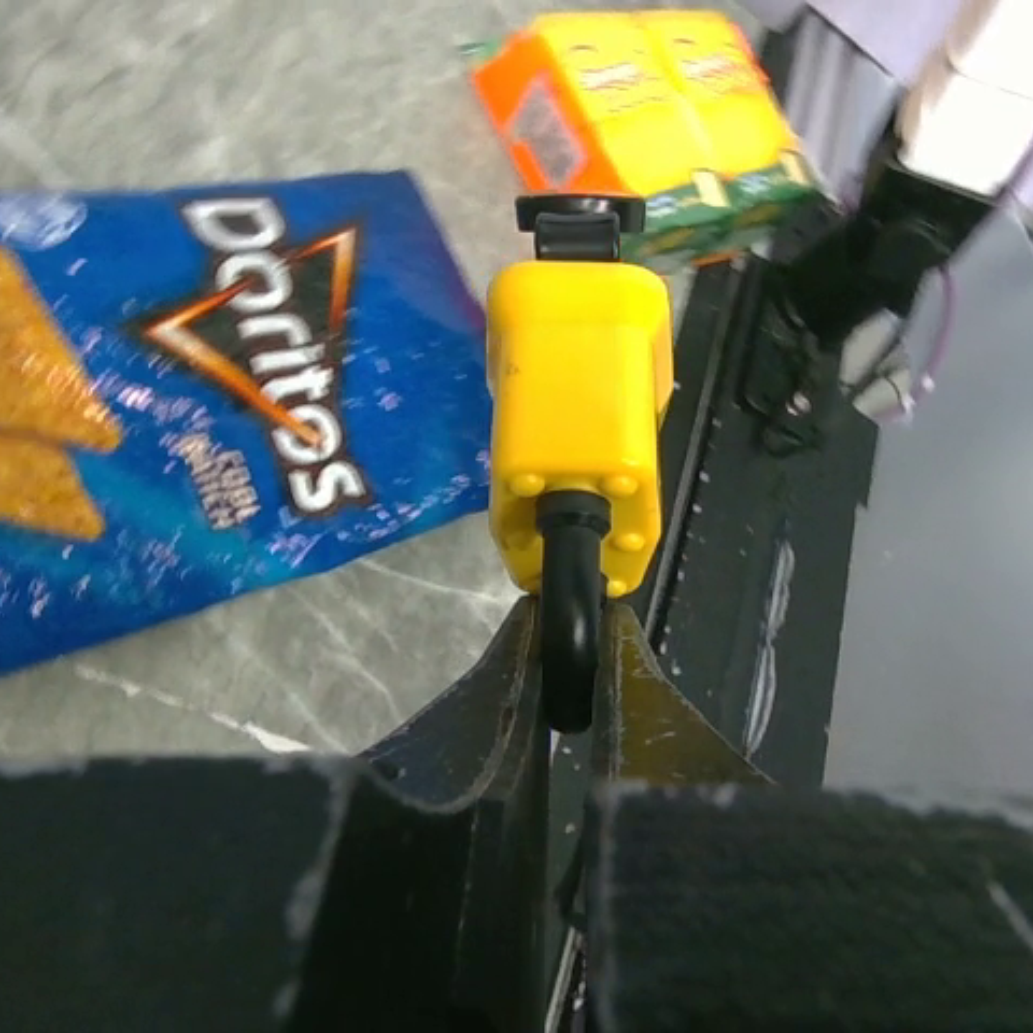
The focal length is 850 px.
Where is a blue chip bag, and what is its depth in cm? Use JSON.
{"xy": [270, 343], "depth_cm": 32.8}
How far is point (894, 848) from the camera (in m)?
0.03
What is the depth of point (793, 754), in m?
0.45
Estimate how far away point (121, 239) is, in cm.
30.7
